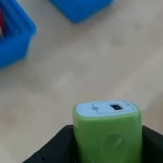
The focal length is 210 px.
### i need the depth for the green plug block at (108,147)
approximately 83 millimeters

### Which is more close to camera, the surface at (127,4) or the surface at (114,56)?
the surface at (114,56)

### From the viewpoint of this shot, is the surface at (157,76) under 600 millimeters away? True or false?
true

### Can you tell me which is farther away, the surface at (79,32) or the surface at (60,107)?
the surface at (79,32)

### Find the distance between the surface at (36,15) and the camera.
approximately 328 millimeters

